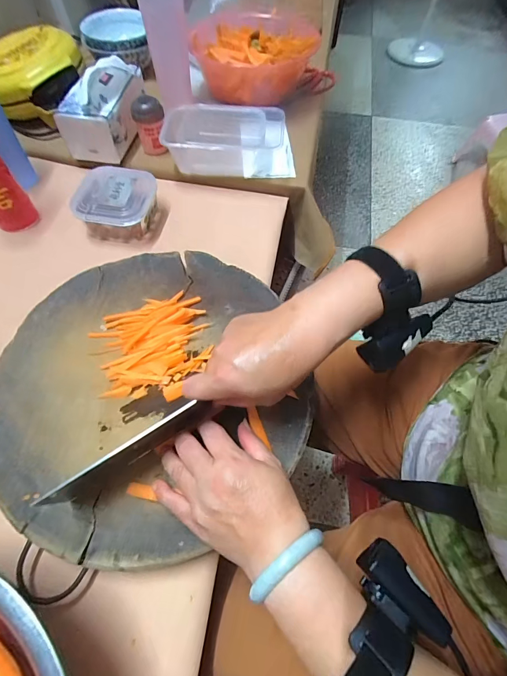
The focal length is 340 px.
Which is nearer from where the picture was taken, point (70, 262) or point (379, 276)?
point (379, 276)

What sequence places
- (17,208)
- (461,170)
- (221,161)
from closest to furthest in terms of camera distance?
(17,208) < (221,161) < (461,170)

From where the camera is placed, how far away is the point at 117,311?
1.389 ft

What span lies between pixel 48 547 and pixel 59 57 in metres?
0.73

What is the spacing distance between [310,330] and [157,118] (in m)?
0.50

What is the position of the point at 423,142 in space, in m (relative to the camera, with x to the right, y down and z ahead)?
(1.042, -1.199, 2.062)

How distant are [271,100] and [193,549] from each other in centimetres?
77.7

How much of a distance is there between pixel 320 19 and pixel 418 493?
1.19 meters

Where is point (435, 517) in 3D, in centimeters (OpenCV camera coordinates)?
(17.8, 17.5, 32.8)

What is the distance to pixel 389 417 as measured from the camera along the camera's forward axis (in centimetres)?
45.5

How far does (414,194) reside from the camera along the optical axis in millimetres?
1756

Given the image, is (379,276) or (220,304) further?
(220,304)

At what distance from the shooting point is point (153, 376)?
37.5 centimetres

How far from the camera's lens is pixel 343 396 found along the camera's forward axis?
18.41 inches

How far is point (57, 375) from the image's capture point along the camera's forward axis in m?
0.38

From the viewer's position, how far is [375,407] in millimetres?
459

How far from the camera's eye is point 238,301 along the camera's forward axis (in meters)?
0.43

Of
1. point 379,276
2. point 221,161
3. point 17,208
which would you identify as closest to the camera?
point 379,276

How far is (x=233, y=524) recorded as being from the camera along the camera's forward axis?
268 millimetres

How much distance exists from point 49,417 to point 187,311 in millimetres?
189

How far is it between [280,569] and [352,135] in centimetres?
232.3

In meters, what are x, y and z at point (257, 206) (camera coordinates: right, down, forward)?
(0.008, -0.240, 0.614)

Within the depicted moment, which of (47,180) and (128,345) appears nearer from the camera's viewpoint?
(128,345)
